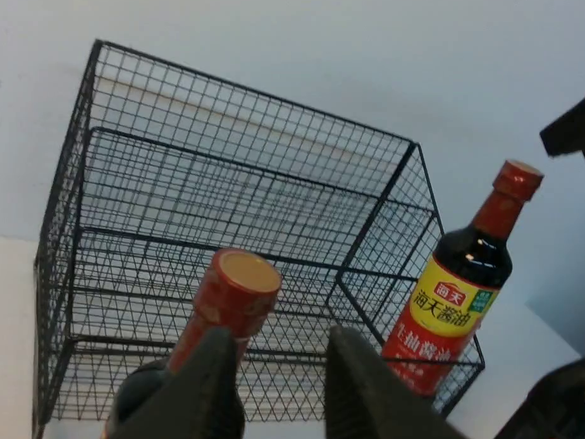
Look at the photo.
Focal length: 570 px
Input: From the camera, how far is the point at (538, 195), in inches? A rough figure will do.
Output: 34 in
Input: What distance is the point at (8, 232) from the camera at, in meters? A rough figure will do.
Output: 0.58 m
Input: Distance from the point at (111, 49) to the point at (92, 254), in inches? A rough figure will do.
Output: 9 in
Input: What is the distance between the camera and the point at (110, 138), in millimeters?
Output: 559 mm
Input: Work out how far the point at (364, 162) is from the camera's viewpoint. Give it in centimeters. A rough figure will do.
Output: 70 cm
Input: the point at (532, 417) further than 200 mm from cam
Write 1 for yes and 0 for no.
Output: 1
